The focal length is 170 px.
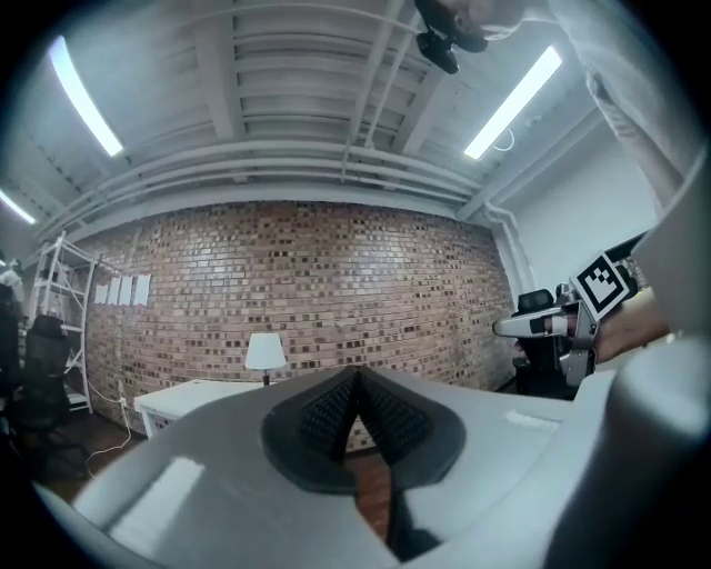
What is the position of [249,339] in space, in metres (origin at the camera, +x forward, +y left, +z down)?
(1.119, 0.801, 0.418)

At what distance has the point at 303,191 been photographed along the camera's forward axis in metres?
1.60

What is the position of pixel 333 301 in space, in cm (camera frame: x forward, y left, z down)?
(135.8, 17.4, 14.2)

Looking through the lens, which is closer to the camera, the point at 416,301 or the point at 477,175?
the point at 416,301

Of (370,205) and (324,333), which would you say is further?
(370,205)

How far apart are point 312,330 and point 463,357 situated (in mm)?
1554

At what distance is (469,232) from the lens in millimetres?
2095

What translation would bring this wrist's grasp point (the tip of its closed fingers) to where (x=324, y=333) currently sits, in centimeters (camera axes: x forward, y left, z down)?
(116.1, 24.3, 33.4)

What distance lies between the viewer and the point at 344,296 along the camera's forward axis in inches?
54.86

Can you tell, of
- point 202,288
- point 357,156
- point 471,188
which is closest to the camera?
point 202,288

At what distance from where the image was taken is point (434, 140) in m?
1.50

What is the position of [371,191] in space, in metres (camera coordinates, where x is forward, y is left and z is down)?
(1.819, -0.194, -1.091)

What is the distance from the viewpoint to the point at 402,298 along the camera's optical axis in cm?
151.8

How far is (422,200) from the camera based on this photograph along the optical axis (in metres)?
2.01

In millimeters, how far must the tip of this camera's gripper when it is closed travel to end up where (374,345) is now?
1316

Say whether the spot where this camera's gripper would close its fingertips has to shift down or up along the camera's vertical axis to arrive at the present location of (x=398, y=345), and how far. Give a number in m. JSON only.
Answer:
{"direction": "down", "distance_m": 0.473}

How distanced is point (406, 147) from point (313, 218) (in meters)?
1.17

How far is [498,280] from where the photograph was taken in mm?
2002

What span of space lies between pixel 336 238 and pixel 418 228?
98.3 centimetres

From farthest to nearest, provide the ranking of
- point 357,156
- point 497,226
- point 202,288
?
point 497,226, point 357,156, point 202,288

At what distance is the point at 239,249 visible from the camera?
1281 millimetres

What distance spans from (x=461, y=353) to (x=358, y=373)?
1918mm

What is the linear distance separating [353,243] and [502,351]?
2.31m

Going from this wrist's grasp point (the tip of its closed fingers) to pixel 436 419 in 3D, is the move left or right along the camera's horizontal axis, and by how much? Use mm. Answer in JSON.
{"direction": "right", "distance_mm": 23}

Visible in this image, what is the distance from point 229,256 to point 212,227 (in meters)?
0.40

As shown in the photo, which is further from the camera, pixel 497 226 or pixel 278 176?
pixel 497 226

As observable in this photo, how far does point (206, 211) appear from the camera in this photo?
50.52 inches
